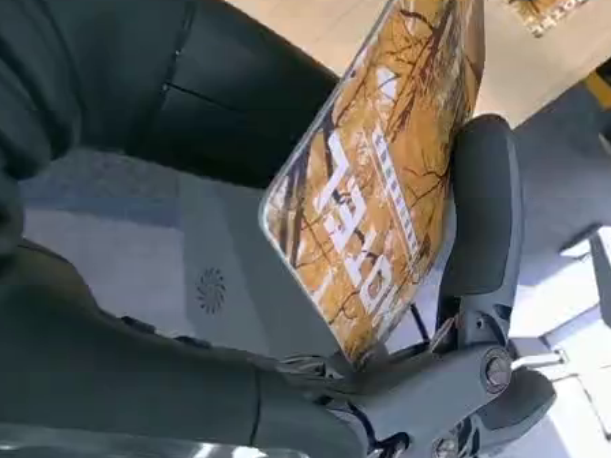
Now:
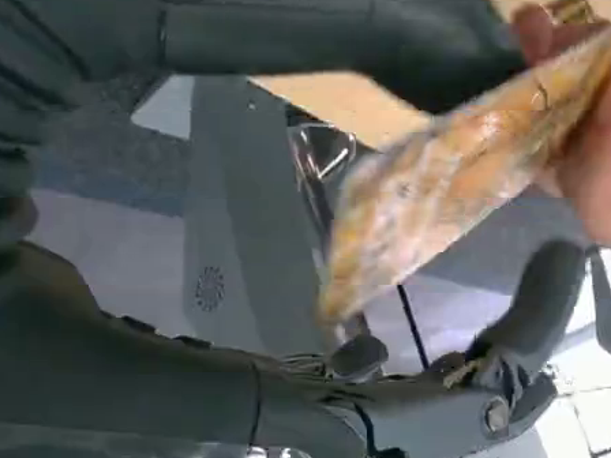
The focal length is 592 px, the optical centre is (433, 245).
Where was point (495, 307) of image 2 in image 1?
hidden
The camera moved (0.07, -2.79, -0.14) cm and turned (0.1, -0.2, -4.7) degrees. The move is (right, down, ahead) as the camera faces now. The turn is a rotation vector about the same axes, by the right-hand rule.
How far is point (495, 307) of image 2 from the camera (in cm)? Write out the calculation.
In image 1: hidden, so can't triangulate
Estimated depth ≈ 409.7 cm
